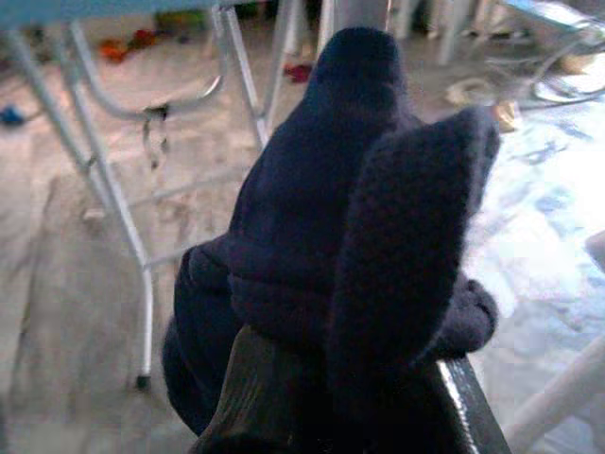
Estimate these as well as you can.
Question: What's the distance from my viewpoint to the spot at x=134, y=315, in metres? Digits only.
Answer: 0.873

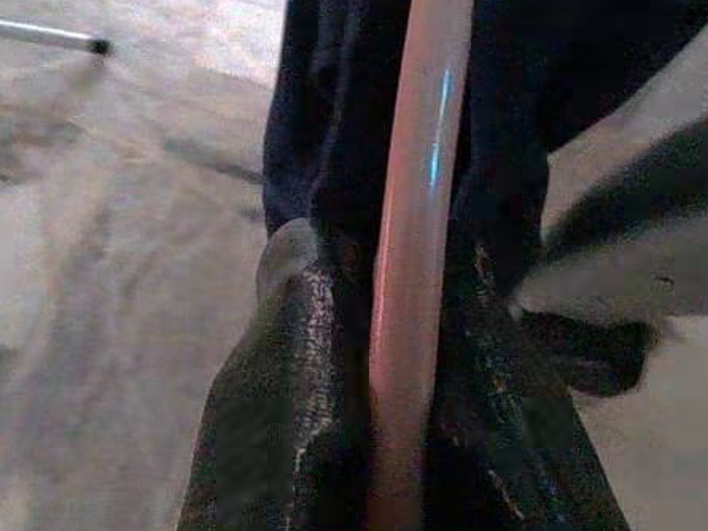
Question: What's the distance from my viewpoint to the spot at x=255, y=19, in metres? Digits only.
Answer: 0.968

